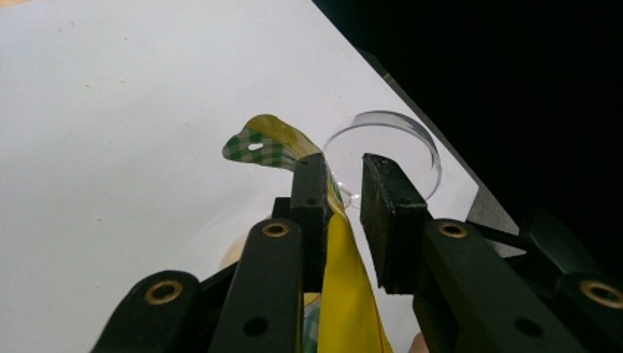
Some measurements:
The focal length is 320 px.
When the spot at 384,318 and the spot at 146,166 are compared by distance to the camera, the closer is the spot at 146,166.
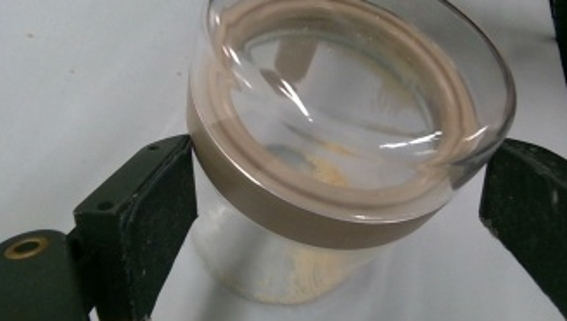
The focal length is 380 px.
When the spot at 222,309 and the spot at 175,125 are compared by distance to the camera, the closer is the spot at 222,309.
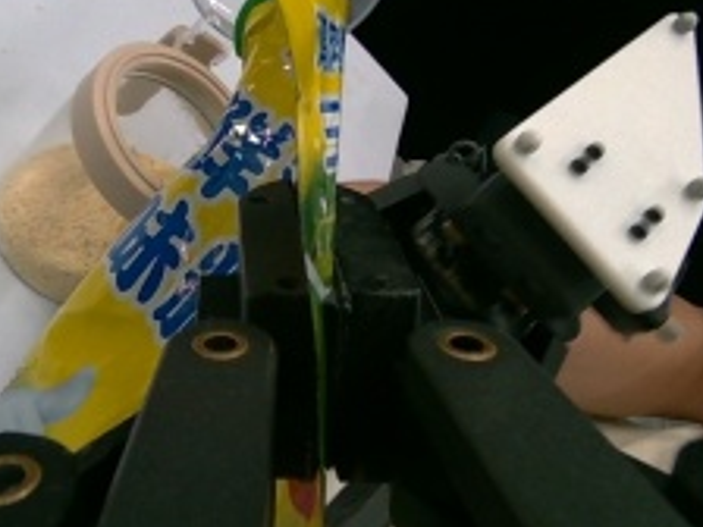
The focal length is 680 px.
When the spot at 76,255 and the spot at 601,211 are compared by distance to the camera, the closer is the spot at 601,211.
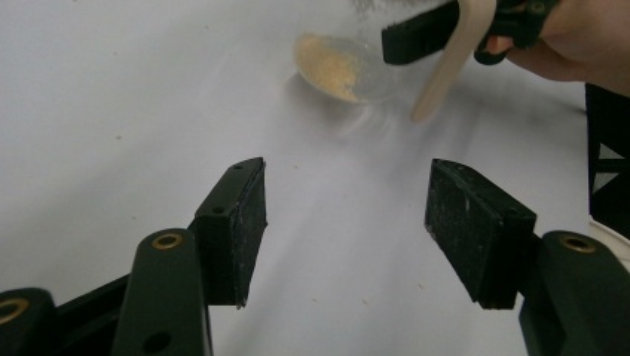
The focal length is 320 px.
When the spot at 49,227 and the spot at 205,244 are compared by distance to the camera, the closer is the spot at 205,244.
